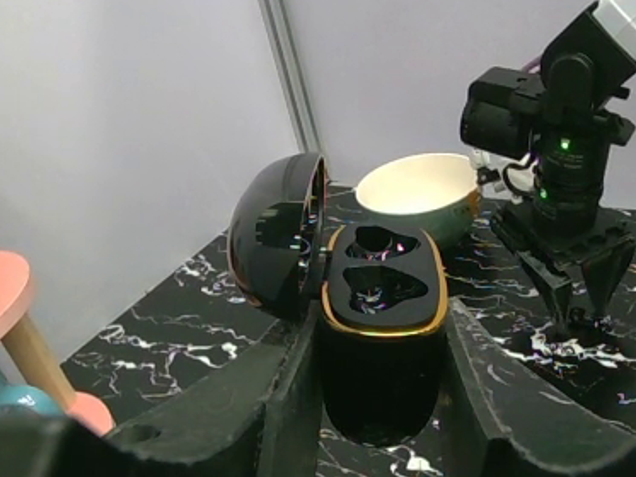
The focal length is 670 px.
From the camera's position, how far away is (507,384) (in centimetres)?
9.3

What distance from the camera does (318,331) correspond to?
12.1cm

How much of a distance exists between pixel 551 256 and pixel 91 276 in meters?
0.52

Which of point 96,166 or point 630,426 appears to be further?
point 96,166

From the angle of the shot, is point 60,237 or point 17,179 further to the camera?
point 60,237

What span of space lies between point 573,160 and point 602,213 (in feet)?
0.32

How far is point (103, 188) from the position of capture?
31.39 inches

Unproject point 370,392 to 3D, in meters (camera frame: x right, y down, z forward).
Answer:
(0.010, 0.028, 0.121)

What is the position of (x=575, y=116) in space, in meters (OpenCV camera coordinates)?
(0.193, -0.091, 0.479)

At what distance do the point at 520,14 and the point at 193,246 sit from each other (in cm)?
52.3

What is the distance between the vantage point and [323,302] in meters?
0.12

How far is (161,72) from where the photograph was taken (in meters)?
0.84

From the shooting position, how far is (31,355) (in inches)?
24.49

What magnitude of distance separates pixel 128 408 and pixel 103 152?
0.29 m

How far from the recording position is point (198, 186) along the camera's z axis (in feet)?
3.02

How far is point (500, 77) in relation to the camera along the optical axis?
53.8 cm

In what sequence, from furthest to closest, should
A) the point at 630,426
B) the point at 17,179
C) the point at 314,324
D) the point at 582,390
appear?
1. the point at 17,179
2. the point at 582,390
3. the point at 630,426
4. the point at 314,324

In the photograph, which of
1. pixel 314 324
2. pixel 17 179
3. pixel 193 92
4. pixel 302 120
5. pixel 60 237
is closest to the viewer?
pixel 314 324

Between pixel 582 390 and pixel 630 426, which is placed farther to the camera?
pixel 582 390

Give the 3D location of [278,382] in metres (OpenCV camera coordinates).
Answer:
(-0.005, 0.020, 0.096)

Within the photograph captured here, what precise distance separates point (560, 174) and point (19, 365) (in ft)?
1.65

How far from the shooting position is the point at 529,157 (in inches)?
23.53

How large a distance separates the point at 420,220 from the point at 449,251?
0.07m
